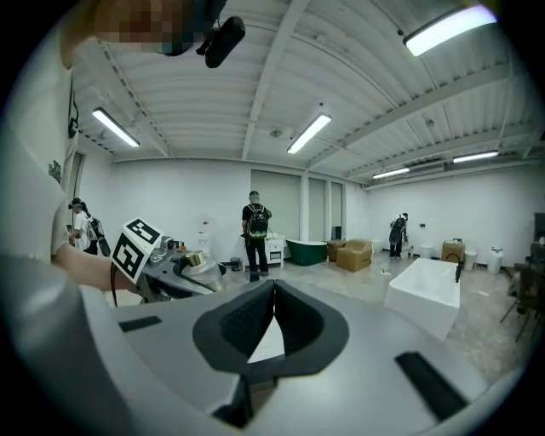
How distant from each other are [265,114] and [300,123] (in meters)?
0.661

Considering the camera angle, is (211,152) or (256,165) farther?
(256,165)

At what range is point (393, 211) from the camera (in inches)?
148.09

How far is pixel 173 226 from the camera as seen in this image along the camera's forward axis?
9.400 feet

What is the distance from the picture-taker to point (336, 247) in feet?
11.533

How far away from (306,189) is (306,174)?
0.529 m

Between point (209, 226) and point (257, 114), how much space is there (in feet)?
8.558

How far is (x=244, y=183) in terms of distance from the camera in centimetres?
345.4

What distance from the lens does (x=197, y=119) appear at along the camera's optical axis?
1.822m

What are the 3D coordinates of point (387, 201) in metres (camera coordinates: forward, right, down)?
(3.994, 4.345, -0.627)

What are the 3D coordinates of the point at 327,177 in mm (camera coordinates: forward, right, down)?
(4363, 1942, -1457)

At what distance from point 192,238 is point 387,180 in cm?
683.5

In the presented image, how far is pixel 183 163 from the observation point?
9.726 feet

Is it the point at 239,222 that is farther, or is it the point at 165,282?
the point at 239,222

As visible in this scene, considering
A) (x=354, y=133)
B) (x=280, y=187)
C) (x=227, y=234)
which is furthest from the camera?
(x=280, y=187)

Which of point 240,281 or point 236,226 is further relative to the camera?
point 236,226

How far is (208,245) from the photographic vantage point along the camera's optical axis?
2821 millimetres

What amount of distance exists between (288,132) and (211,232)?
290.8cm

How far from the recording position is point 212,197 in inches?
125.71

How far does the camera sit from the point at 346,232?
4634 mm

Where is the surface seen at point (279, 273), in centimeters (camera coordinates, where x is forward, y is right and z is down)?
(289.9, 14.0, 132.6)

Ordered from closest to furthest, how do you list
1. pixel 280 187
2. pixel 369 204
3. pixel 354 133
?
pixel 354 133 < pixel 280 187 < pixel 369 204

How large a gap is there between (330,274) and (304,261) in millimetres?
786
